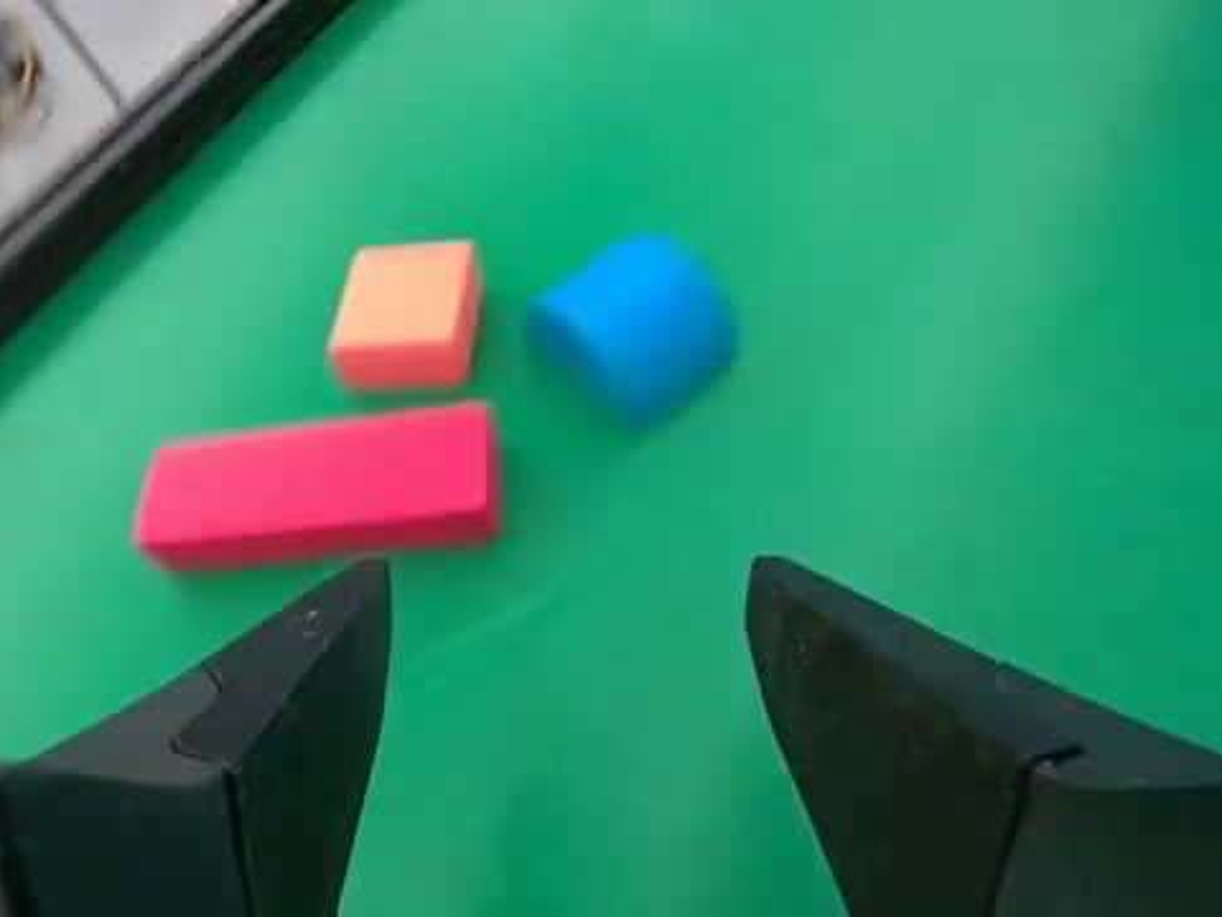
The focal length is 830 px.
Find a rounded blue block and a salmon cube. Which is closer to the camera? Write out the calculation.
Rounded blue block: at (635, 324), depth ≈ 16.4 cm
Salmon cube: at (411, 312), depth ≈ 18.5 cm
Depths: 16.4 < 18.5
Closer to the camera: rounded blue block
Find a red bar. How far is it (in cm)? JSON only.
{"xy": [319, 480], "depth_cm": 16.5}
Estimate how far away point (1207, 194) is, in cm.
17.4
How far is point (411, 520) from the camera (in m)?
0.159
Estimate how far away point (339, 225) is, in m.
0.233
